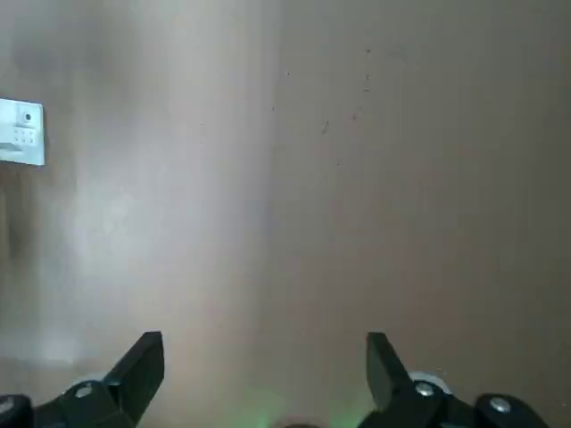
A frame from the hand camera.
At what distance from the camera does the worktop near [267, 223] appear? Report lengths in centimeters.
approx. 57.5 cm
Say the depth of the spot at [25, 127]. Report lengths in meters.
approx. 0.528 m
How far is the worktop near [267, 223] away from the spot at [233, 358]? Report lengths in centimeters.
approx. 26.6 cm
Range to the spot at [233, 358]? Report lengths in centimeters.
approx. 63.4 cm
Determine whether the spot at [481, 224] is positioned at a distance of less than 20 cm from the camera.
no
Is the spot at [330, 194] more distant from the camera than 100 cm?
no
